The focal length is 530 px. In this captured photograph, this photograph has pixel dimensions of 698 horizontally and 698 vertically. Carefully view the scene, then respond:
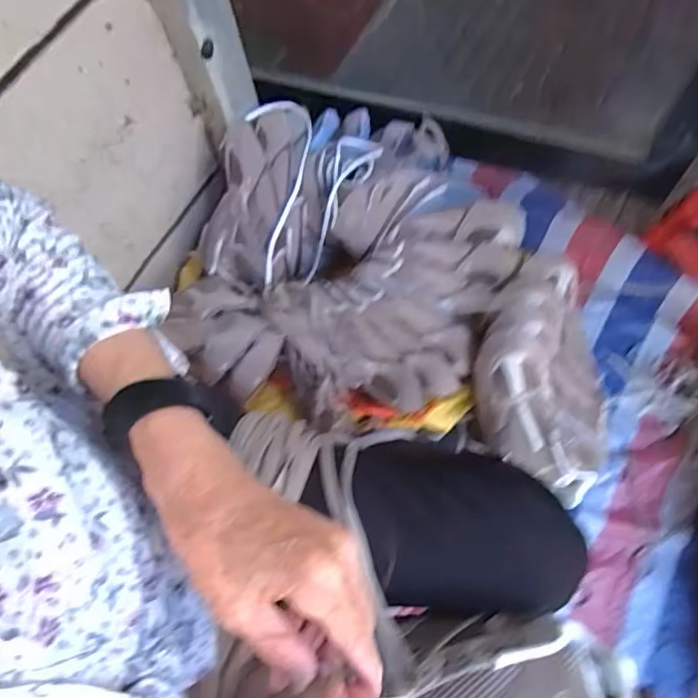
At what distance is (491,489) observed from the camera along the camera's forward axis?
0.381 metres

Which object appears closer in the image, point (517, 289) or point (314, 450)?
point (314, 450)

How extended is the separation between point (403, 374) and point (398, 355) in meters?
0.033

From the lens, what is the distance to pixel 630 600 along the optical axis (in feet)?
2.363

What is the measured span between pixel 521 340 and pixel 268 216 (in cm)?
40.9

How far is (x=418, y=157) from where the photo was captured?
0.916 m

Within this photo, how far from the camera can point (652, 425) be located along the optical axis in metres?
0.829

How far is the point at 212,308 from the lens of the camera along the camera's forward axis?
2.383 ft

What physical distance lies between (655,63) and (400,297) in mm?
797

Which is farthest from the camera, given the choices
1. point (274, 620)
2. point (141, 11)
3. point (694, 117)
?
point (694, 117)

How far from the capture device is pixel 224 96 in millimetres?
812

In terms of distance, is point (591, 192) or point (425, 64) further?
point (425, 64)

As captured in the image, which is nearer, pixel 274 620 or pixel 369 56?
pixel 274 620

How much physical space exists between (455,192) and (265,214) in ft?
0.973

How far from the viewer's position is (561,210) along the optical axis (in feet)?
3.122

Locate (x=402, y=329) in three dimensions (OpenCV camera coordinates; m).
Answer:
(0.081, -0.023, 0.769)

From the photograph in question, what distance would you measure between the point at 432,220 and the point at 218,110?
345mm

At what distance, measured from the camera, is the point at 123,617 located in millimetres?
271

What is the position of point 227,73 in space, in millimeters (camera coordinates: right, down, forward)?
(-159, -367, 794)

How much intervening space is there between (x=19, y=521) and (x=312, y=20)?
1057mm

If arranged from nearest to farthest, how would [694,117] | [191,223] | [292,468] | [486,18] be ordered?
[292,468], [191,223], [694,117], [486,18]

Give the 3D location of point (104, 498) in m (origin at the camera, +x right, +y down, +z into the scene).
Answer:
(-0.125, 0.079, 0.278)

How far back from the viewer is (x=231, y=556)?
0.249 metres
